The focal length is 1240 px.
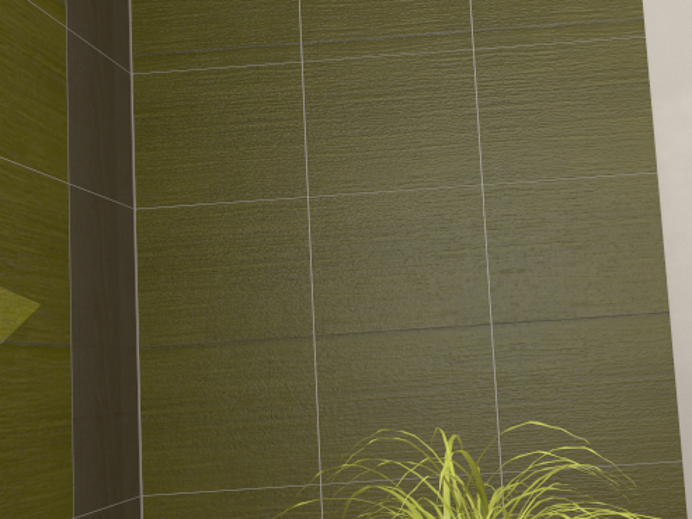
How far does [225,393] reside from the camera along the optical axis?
373 cm

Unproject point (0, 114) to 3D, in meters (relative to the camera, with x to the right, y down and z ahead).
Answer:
(-0.77, -0.33, 2.90)

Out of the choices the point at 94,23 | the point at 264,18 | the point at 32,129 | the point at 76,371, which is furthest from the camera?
the point at 264,18

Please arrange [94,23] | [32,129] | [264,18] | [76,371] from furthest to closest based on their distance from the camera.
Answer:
[264,18] → [94,23] → [76,371] → [32,129]

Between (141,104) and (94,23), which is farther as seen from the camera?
(141,104)

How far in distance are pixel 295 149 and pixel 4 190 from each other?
107cm

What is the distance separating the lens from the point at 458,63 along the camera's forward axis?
371 cm

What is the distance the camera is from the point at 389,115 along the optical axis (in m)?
3.73

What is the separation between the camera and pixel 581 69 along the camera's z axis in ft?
12.0

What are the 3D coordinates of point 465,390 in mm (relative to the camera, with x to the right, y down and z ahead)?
(347, 380, 3628)

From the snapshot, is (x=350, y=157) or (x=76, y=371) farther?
(x=350, y=157)

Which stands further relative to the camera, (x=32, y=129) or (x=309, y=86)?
(x=309, y=86)

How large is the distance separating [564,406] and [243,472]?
0.95 metres

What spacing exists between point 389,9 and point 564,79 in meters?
0.58

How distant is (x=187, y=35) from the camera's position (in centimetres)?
384

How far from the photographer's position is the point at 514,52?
145 inches

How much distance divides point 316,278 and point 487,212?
54 centimetres

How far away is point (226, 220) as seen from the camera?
378cm

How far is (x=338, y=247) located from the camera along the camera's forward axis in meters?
3.72

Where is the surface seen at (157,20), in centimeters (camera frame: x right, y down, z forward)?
(-57, -73, 386)

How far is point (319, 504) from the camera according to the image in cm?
366

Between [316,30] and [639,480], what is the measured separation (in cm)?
164

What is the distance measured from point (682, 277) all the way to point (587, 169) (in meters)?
0.42
